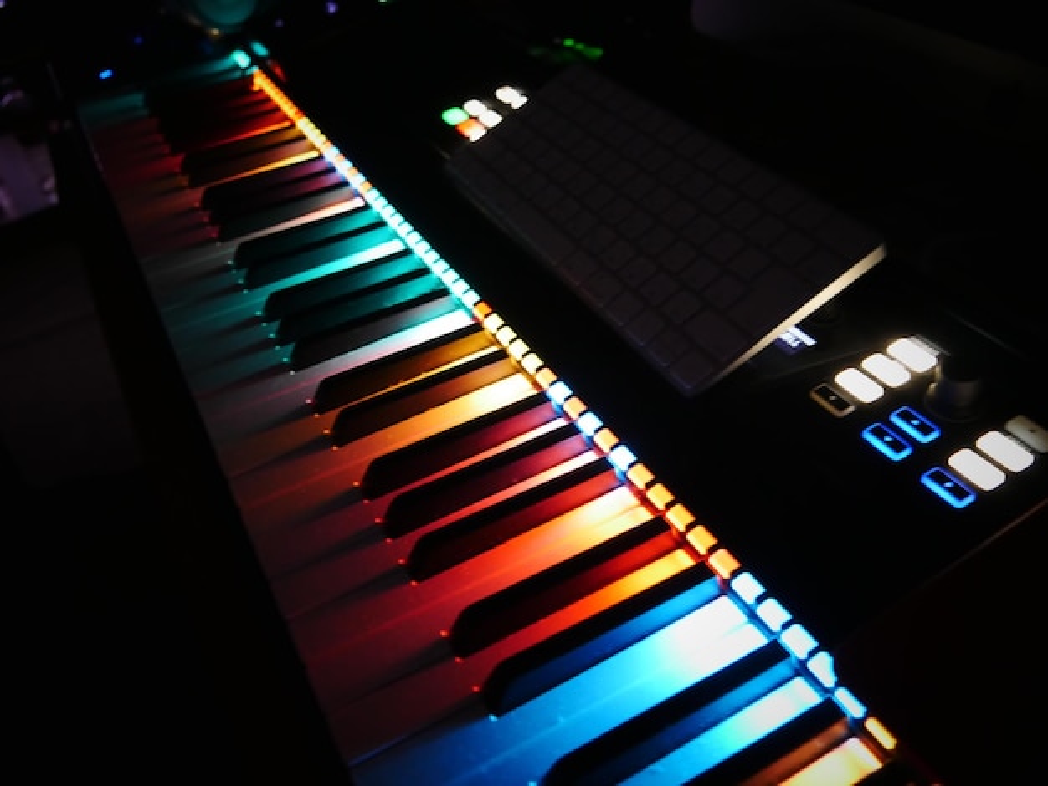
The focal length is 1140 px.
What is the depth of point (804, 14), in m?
0.631
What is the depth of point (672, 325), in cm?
49.7
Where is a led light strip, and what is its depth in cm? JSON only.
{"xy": [600, 435], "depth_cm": 50.5}
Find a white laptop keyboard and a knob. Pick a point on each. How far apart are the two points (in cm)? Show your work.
White laptop keyboard: pixel (662, 224), depth ≈ 53.0 cm
Knob: pixel (956, 390), depth ≈ 44.4 cm
Difference across the image ≈ 12.9 cm
Depth difference = 53.0 - 44.4 = 8.6 cm
Total distance = √(difference across the image² + depth difference²) = √(12.9² + 8.6²) = 15.5 cm
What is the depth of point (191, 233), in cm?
70.2
